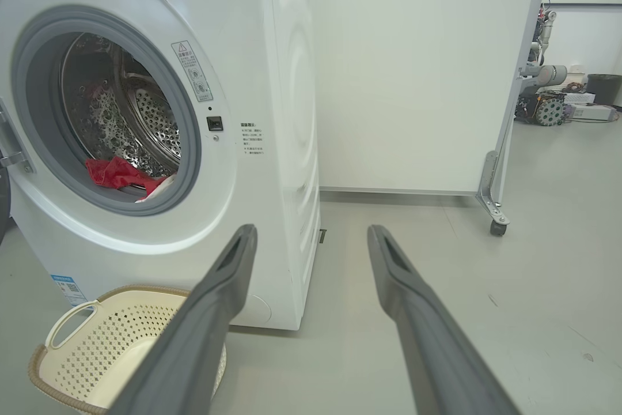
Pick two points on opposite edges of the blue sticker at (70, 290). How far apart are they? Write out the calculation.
Physical size: about 8.7 cm
Edge pixels: (60, 276), (80, 303)
Apparent size = sqrt((80 - 60)^2 + (303 - 276)^2) = 34 px
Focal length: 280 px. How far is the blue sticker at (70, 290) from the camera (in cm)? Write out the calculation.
Depth = focal length * physical size / apparent size = 280 * 8.7 / 34 = 71.6 cm
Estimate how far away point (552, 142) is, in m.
1.766
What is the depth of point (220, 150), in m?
0.459
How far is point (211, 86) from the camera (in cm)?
41.0
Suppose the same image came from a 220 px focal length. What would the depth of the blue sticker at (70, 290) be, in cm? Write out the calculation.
Depth = focal length * physical size / apparent size = 220 * 8.7 / 34 = 56.3 cm
